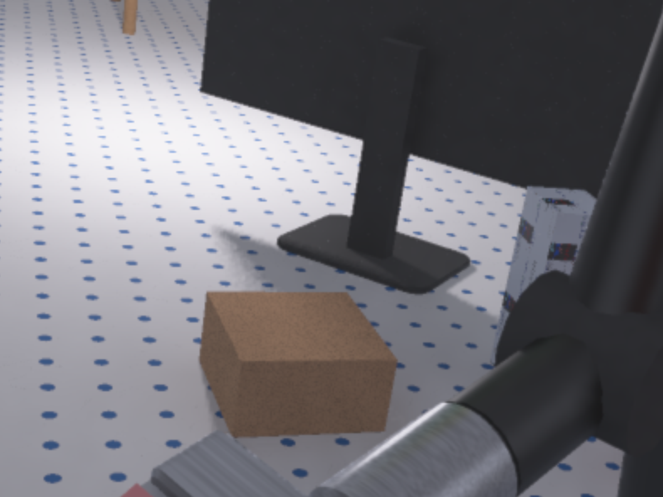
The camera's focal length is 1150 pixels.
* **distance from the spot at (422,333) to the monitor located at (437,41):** 35.8cm
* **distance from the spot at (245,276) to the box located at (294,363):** 37.8cm
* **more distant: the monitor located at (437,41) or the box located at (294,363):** the monitor
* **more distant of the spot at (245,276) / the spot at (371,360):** the spot at (245,276)
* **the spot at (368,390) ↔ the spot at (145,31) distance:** 175.2cm
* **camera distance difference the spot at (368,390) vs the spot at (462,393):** 66.6cm
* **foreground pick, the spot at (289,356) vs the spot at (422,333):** the spot at (289,356)
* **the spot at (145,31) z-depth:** 262.8cm
